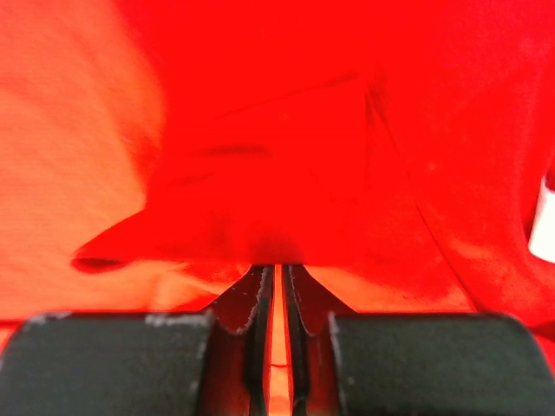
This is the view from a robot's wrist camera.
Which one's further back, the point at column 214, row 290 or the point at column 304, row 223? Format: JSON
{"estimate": "point at column 214, row 290"}

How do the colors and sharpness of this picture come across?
Oversaturated and rather soft, with little fine detail.

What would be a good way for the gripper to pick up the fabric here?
Pinch a raised fold or a loose edge gently between the fingers, then lift slowly so it doesn't slip.

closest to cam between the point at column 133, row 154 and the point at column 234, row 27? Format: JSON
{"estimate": "point at column 234, row 27"}

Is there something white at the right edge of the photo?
Yes, part of a white object shows at the right edge.

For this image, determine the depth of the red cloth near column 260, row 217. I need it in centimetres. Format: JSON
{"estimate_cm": 14.5}

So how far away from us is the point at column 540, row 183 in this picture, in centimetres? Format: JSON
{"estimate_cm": 12.0}

